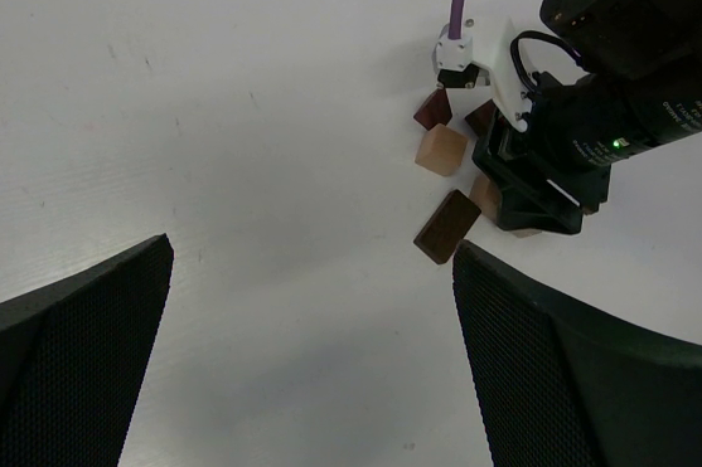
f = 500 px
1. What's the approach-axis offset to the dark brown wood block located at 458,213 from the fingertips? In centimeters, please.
That'd be 16.8cm.
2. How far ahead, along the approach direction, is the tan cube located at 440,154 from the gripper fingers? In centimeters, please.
Roughly 20.1cm.
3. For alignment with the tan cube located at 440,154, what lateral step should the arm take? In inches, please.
About 3.8in to the right.
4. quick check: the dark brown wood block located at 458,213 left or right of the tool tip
That's right.
